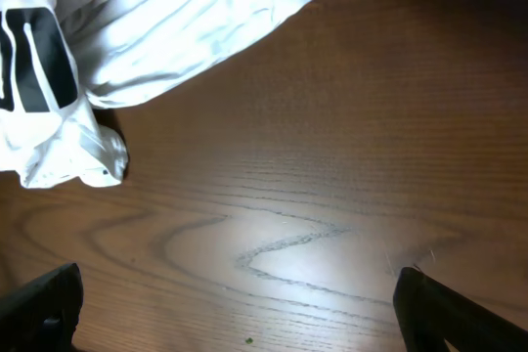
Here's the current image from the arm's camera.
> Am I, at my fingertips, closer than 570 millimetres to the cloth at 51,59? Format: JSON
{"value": true}
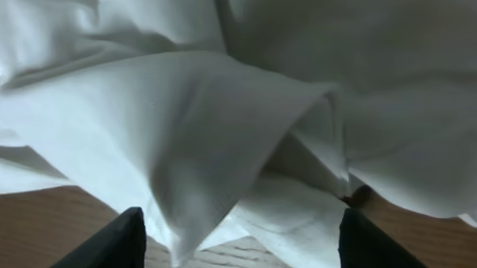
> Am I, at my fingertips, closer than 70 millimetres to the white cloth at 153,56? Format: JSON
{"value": true}
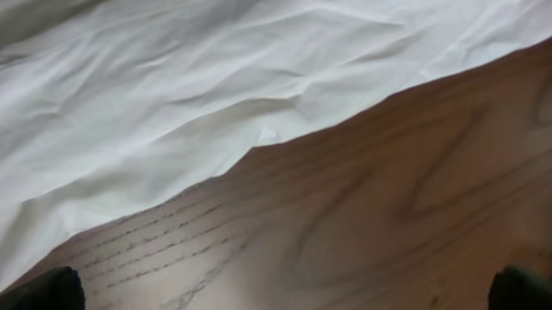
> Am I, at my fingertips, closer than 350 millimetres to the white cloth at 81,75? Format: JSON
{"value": true}
